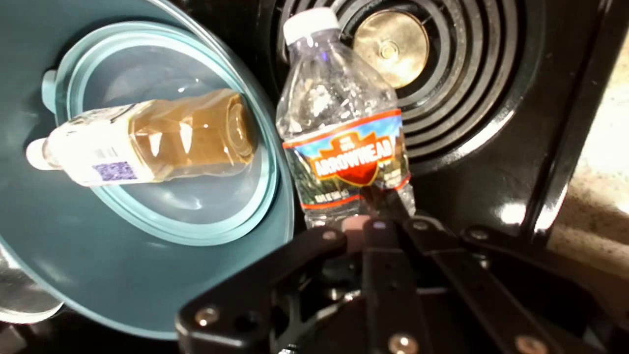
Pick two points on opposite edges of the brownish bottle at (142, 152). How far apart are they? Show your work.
Real span ≈ 6.3 cm
Edges: (135, 104), (147, 182)
Apparent span = √((147 - 135)² + (182 - 104)²) = 79 px
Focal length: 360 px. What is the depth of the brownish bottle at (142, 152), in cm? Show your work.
Distance from the camera = focal length × real span / apparent span = 360 × 6.3 / 79 = 28.7 cm
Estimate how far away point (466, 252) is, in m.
0.106
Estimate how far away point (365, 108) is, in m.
0.168
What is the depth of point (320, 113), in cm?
17.2
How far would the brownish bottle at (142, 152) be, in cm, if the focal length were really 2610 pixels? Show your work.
Distance from the camera = focal length × real span / apparent span = 2610 × 6.3 / 79 = 208.1 cm
